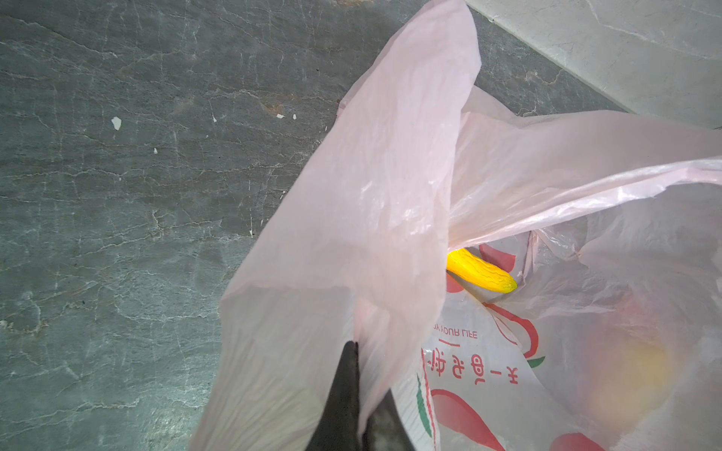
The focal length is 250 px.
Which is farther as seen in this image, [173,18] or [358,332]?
[173,18]

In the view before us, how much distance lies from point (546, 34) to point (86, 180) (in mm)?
630

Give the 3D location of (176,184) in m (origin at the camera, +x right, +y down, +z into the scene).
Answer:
(-0.157, -0.024, 0.216)

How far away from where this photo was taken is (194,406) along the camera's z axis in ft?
0.644

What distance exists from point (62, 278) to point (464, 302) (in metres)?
0.331

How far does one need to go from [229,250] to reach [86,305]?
99 mm

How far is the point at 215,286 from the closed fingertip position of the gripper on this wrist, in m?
0.171

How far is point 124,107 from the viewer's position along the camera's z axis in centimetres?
21.1

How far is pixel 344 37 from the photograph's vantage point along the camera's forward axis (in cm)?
29.7

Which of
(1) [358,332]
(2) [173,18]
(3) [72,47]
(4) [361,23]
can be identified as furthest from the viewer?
(4) [361,23]

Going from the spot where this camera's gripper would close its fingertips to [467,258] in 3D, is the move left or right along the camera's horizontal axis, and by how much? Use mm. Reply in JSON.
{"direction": "right", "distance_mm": 117}

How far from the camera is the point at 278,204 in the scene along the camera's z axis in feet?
0.794

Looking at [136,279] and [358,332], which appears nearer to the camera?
[358,332]

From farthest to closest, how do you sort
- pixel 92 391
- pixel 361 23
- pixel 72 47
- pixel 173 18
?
pixel 361 23
pixel 173 18
pixel 72 47
pixel 92 391

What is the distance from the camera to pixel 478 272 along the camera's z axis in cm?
27.8

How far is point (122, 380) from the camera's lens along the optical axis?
0.605 feet

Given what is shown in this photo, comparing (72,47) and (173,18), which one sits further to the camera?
(173,18)

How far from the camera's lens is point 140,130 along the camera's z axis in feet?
0.697

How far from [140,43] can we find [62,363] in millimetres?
244

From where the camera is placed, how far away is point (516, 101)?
386mm

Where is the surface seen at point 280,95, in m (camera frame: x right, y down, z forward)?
(-0.083, -0.114, 0.259)

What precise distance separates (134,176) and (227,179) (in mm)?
68

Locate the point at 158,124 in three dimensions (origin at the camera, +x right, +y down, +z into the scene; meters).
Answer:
(-0.175, -0.072, 0.218)

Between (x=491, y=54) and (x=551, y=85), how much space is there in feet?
0.430

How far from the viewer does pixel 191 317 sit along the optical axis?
0.671ft

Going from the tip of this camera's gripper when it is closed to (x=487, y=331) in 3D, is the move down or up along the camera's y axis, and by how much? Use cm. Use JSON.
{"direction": "down", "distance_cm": 5.4}

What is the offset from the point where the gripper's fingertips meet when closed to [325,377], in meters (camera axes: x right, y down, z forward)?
(-0.015, 0.015, 0.015)
